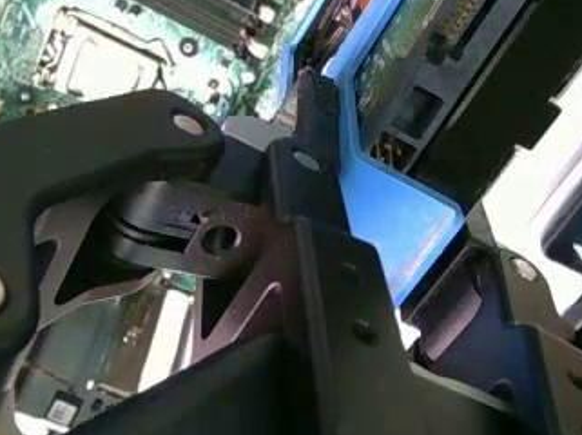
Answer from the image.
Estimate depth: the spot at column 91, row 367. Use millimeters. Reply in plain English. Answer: The depth is 415 mm.
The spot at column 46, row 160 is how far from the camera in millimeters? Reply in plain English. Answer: 90 mm, roughly.
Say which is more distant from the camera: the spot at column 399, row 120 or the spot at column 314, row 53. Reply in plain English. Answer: The spot at column 314, row 53 is further away.
